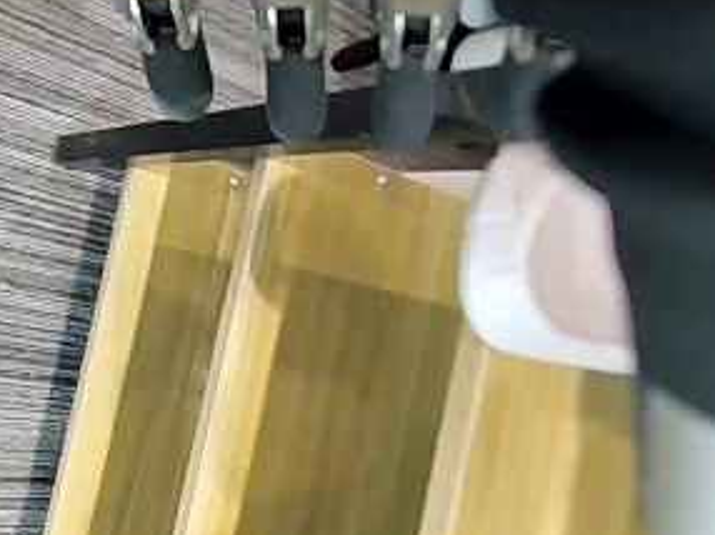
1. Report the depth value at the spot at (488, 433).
That's 30.0 cm.
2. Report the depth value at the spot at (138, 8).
That's 15.3 cm.
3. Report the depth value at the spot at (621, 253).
That's 6.8 cm.
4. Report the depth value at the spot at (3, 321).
That's 64.4 cm.
